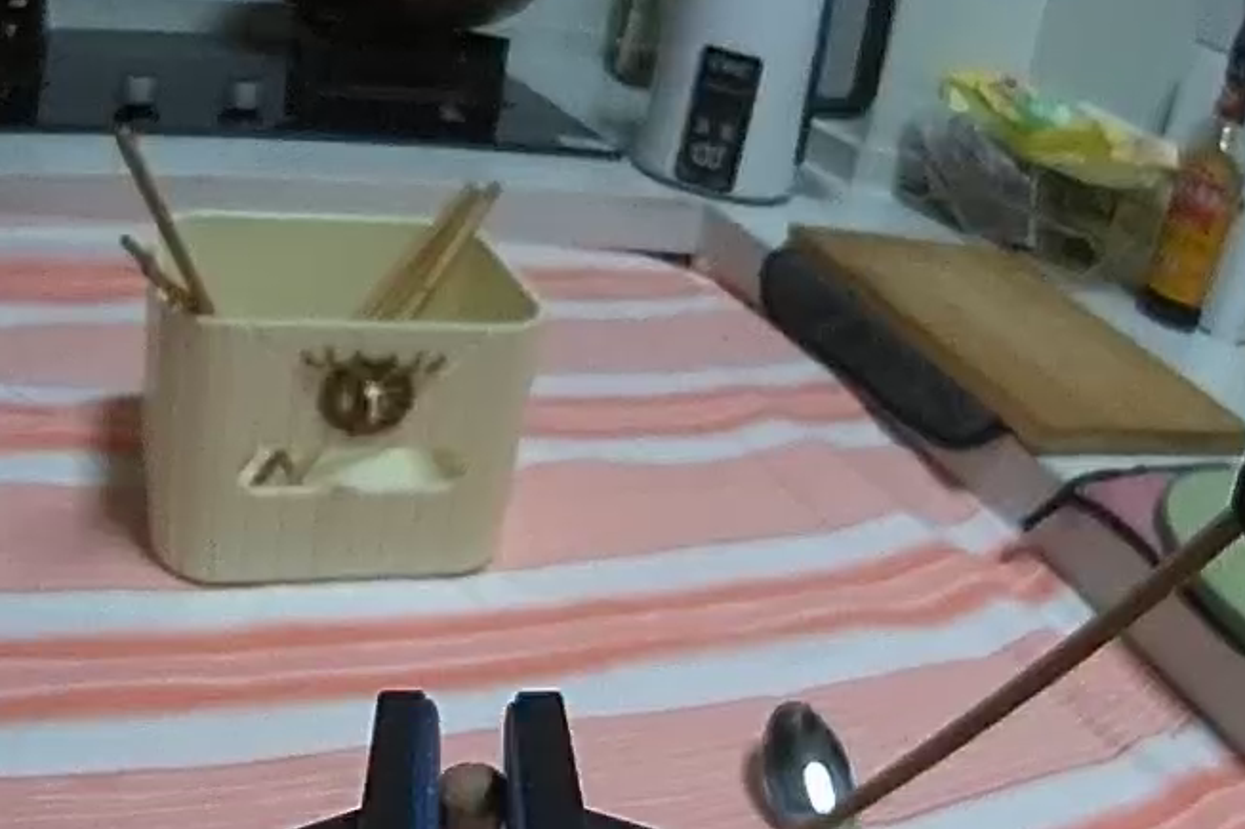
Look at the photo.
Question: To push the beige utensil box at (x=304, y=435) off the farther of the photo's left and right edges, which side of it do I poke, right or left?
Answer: left

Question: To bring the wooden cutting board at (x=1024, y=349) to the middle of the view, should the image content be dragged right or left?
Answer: left

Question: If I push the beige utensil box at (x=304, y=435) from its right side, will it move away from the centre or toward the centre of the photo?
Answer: away from the centre

